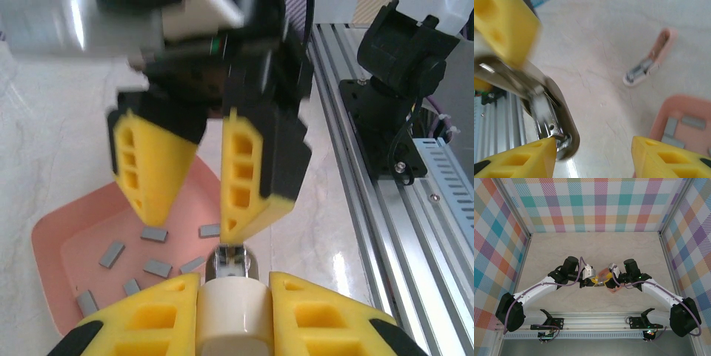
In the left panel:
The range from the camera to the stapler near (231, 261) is 9.1 cm.
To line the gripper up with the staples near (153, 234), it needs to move 8.4 cm to the left.
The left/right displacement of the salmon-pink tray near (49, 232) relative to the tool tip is 18.3 cm to the left.
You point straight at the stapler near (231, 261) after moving 0.1 cm to the left and 0.9 cm up.
